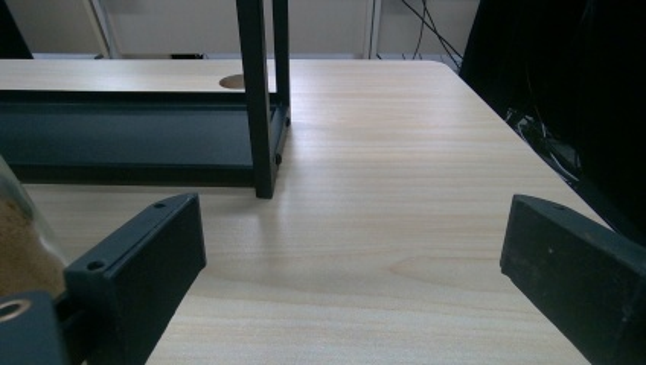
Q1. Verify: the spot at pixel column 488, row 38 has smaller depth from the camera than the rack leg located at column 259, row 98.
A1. No

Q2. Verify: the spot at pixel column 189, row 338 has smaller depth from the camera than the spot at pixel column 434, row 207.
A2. Yes

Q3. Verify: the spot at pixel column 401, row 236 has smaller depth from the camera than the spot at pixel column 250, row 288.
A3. No

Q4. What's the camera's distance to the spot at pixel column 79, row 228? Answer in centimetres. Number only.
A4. 14.2

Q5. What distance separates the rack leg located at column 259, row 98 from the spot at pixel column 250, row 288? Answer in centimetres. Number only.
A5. 7.2

